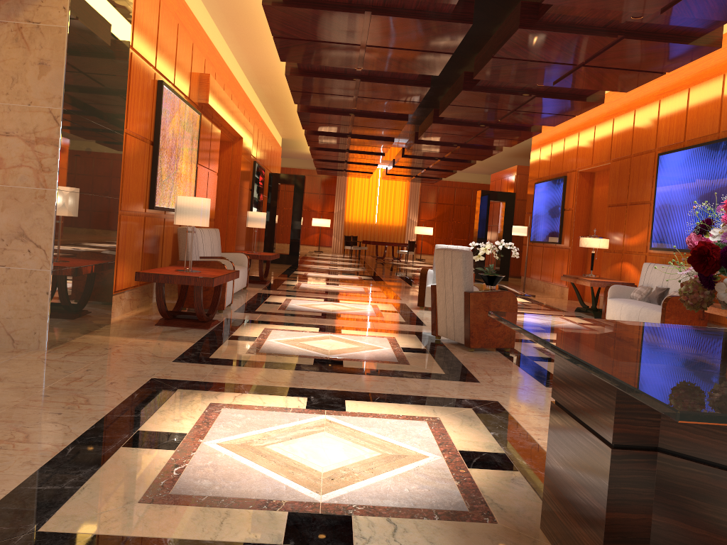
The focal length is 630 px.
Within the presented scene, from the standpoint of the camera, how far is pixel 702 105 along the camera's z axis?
847 centimetres

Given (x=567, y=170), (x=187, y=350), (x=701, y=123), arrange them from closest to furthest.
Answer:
(x=187, y=350), (x=701, y=123), (x=567, y=170)

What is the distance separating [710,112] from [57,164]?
25.7 feet

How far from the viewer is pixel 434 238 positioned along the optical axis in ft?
95.9

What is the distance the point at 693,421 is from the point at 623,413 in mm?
575

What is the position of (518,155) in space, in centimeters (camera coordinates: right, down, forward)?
(547, -323, 2220)

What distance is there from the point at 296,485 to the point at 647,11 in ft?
17.5

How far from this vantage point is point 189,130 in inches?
332

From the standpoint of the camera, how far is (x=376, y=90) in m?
9.81

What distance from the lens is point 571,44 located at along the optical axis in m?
6.86

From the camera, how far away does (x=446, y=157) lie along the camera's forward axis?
56.4ft

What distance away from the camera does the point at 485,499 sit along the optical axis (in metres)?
2.59

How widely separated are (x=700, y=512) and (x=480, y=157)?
605 inches

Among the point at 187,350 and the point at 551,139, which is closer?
the point at 187,350

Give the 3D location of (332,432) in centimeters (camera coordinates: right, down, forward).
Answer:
(-16, 97, 330)

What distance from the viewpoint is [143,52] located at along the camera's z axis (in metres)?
6.47

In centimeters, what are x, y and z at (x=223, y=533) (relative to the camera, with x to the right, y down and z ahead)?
(-47, 97, 214)

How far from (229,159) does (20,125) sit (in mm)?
7890

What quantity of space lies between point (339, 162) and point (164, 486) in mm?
18746

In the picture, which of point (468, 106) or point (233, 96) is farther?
point (233, 96)

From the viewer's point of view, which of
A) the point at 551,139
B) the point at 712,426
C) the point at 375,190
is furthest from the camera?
the point at 375,190

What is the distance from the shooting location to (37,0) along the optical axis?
4.59m
